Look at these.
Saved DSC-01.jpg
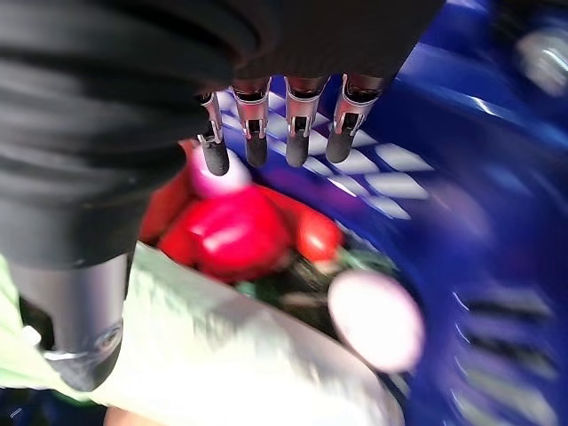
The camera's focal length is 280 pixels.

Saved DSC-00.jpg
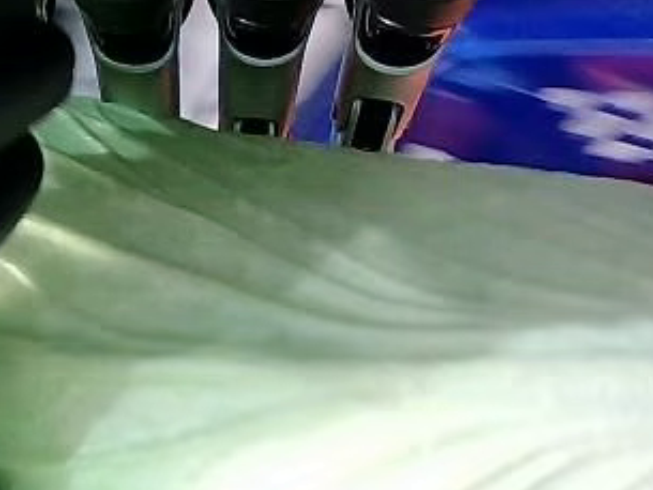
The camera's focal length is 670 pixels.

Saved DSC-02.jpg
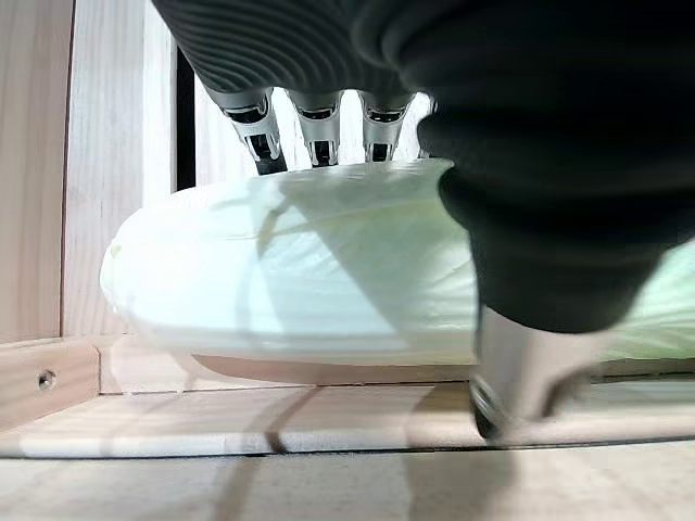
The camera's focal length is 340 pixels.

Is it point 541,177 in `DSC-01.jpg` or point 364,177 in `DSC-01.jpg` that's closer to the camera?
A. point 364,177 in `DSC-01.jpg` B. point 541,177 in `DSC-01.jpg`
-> B
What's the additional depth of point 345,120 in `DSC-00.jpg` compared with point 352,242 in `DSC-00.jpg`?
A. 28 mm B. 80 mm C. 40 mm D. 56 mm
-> C
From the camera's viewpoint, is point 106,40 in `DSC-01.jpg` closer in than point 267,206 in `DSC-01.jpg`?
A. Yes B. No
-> A
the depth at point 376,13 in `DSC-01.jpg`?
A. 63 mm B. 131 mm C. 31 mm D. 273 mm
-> A
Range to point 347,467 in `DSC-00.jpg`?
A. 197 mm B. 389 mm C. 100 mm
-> C
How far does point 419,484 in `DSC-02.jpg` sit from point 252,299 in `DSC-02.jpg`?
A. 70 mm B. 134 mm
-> A
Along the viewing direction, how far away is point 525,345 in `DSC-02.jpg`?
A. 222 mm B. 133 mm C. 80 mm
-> C
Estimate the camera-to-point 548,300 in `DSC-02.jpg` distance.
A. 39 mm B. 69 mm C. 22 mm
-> B
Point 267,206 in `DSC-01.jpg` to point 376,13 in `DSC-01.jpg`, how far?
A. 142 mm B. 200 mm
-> B
